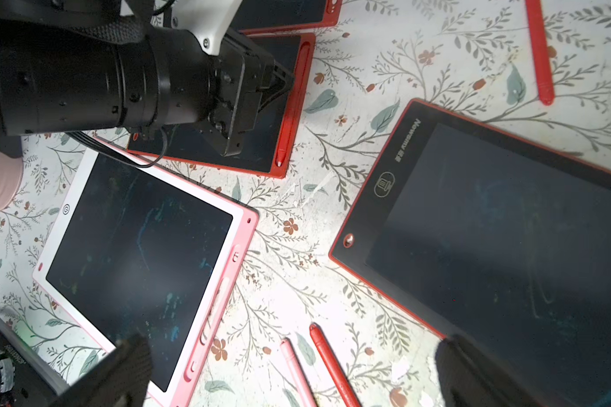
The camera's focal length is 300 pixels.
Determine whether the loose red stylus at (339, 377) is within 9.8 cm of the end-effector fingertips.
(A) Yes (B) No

(B) No

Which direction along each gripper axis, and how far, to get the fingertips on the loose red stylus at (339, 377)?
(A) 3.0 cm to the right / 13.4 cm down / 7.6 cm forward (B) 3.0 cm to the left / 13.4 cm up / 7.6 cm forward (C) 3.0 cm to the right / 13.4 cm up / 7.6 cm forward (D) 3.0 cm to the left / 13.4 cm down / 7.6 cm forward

(A) 3.0 cm to the right / 13.4 cm down / 7.6 cm forward

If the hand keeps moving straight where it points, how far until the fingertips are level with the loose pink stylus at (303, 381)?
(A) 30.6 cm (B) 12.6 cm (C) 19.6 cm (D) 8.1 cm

(D) 8.1 cm

